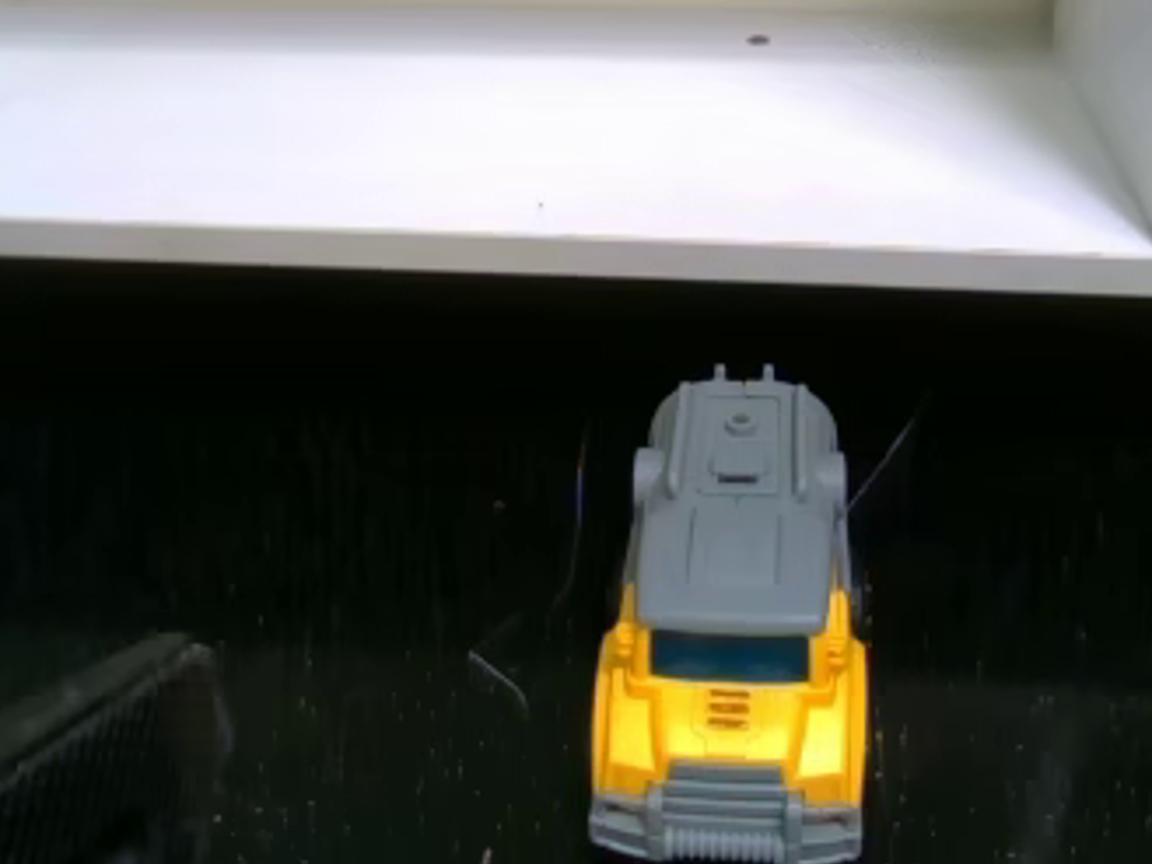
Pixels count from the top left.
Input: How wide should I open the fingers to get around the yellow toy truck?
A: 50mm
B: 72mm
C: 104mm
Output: A
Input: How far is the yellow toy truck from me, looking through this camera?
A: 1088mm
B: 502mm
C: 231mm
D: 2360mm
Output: C
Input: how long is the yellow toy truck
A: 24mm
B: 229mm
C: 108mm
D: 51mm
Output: C
